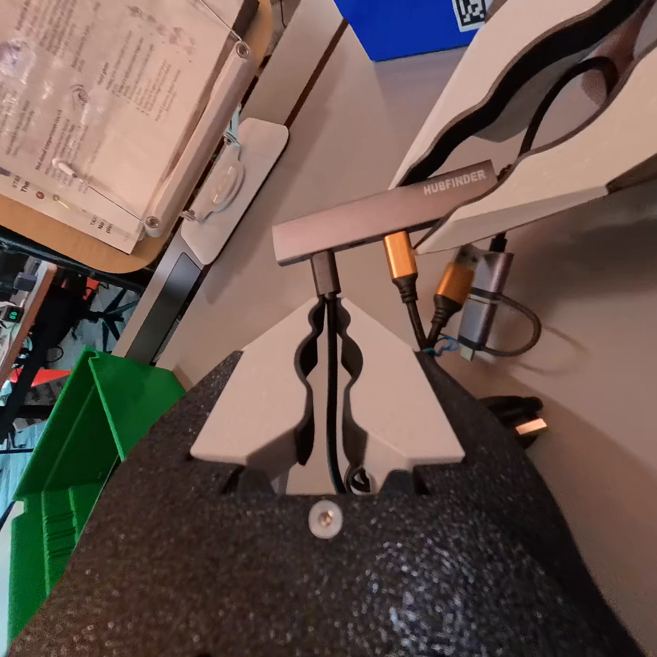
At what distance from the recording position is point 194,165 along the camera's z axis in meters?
0.290

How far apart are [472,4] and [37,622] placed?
37.5cm

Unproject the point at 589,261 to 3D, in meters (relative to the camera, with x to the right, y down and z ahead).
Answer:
(0.150, -0.039, 0.161)

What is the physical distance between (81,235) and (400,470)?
377 millimetres

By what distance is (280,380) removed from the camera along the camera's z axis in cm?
8.4

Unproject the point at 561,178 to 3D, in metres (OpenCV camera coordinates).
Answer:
(0.076, -0.049, 0.091)

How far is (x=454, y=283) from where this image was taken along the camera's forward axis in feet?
0.433

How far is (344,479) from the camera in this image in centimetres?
21.0

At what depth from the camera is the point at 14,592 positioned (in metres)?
0.266

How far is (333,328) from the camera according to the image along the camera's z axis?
133mm

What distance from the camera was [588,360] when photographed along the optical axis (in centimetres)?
15.1

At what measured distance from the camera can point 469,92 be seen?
0.102 metres

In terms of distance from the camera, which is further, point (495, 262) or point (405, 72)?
point (405, 72)

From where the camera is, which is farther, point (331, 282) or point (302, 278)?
point (302, 278)

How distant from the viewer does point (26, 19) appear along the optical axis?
23.5cm

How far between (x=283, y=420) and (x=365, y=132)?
0.326 m

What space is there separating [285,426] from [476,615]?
4.7cm

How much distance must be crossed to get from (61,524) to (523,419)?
493 mm

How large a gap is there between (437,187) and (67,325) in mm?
2452

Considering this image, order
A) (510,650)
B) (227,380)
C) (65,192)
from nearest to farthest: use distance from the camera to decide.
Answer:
(510,650) < (227,380) < (65,192)

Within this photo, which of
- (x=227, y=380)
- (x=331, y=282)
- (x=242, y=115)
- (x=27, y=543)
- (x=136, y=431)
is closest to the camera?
(x=227, y=380)

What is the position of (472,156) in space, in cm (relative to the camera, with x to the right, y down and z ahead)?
(11.3, -13.5, 21.9)

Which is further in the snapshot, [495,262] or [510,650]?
[495,262]
